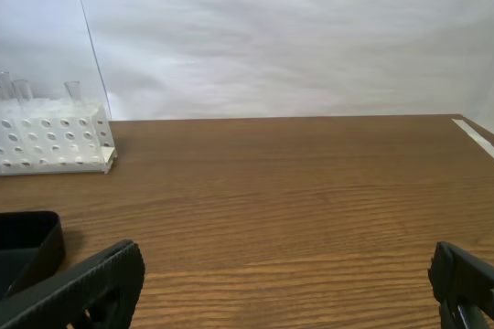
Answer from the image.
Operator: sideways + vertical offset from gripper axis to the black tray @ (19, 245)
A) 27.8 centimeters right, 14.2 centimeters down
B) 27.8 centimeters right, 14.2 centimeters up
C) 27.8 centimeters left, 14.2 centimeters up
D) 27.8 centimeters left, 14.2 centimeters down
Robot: D)
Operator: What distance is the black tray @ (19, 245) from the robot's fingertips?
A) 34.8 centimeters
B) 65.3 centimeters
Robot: A)
